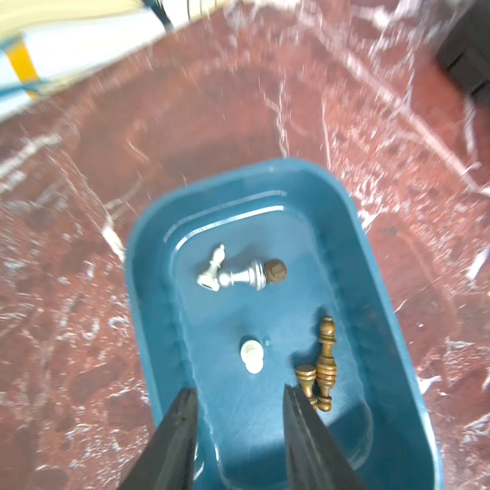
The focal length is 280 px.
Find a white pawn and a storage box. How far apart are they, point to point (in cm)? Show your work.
White pawn: pixel (250, 354), depth ≈ 22.8 cm
Storage box: pixel (153, 296), depth ≈ 20.9 cm
Difference across the image ≈ 8.9 cm
Depth difference = 22.8 - 20.9 = 1.9 cm
Total distance = √(difference across the image² + depth difference²) = √(8.9² + 1.9²) = 9.1 cm
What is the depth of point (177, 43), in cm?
28.5
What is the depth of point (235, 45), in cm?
28.4
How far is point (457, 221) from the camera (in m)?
0.257
